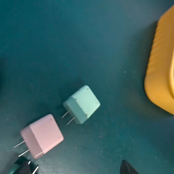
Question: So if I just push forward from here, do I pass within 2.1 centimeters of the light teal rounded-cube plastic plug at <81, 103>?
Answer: yes

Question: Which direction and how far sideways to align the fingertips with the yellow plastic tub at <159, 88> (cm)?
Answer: Roughly 15 centimeters right.

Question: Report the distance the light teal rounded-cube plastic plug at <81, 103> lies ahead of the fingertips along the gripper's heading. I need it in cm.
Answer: 9 centimeters.

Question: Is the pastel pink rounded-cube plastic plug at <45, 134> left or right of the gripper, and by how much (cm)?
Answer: 4 centimeters left, more or less.

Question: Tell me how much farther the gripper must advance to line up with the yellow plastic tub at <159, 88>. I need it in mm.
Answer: It's 122 millimeters.

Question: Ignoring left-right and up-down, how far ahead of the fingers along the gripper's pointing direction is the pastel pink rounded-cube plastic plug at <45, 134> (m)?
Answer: Roughly 0.05 meters ahead of the tips.

